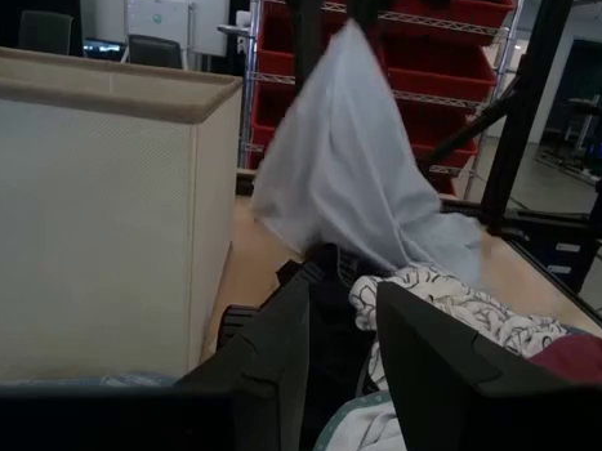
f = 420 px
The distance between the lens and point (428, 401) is 73 mm.
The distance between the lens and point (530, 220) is 766 mm.
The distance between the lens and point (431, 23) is 1948 mm.
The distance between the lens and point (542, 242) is 777 mm.
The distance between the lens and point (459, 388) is 61 mm.
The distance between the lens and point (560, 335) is 314 mm.
